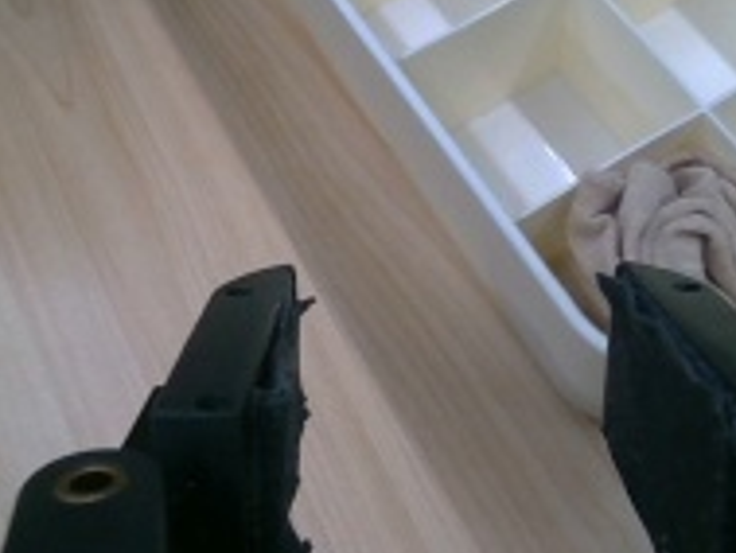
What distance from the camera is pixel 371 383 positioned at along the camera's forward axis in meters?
0.25

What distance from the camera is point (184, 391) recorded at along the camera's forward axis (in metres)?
0.08

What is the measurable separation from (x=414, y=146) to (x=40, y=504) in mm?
167

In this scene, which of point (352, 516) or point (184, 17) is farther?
point (184, 17)

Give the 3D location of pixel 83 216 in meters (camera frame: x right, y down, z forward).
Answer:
(-0.094, -0.020, 0.282)

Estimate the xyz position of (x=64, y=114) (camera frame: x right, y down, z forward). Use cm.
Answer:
(-10.7, -5.7, 30.0)

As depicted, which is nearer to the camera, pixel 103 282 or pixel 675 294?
pixel 675 294

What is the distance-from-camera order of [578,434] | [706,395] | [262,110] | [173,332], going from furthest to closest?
1. [262,110]
2. [173,332]
3. [578,434]
4. [706,395]

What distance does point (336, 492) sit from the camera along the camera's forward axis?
0.24 meters

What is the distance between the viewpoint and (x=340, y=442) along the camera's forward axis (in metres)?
0.24

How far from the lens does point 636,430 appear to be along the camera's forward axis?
0.09 metres

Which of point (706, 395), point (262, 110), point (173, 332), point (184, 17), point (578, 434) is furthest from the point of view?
point (184, 17)

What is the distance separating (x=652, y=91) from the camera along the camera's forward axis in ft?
0.75

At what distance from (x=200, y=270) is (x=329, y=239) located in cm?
4.2

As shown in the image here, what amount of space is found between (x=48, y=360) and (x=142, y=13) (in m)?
0.13

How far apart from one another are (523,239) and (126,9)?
0.684 ft

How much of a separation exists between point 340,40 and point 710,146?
0.10 m

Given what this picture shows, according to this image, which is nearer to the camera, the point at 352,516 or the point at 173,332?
the point at 352,516

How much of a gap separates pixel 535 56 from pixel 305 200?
0.09 meters

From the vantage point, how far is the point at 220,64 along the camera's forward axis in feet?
0.98

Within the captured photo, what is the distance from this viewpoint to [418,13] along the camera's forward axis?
29.2 centimetres

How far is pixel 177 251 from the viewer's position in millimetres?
273

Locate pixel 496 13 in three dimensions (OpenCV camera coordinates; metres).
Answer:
(0.035, -0.073, 0.232)
